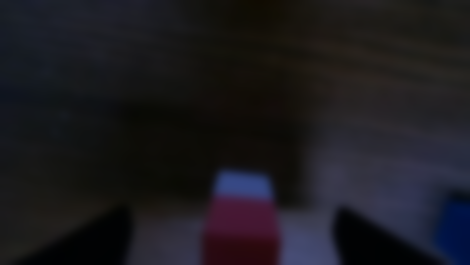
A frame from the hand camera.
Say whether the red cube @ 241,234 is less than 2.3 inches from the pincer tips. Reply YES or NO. YES
